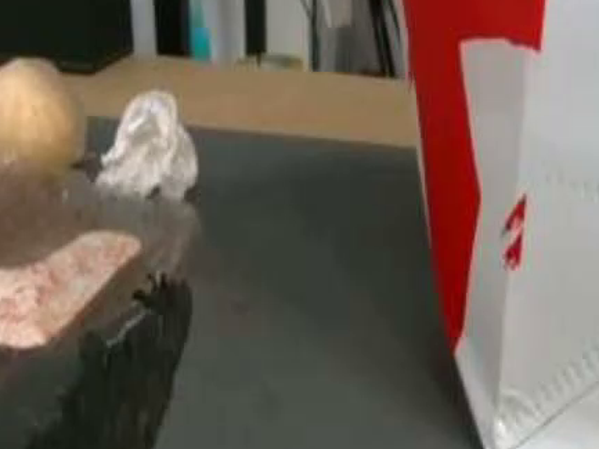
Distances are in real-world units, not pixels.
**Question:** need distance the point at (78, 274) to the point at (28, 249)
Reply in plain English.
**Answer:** Straight line: 5.7 centimetres.

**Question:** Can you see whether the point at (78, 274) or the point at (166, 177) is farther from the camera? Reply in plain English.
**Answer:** The point at (166, 177) is more distant.

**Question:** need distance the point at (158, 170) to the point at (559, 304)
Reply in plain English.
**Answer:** It's about 34.4 centimetres.

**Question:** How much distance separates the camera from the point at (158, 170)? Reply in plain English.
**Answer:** I'd say 52.6 centimetres.

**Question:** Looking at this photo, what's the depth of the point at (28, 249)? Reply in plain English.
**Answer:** I'd say 43.9 centimetres.

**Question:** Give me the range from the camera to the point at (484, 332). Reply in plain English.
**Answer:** 27.3 centimetres from the camera.

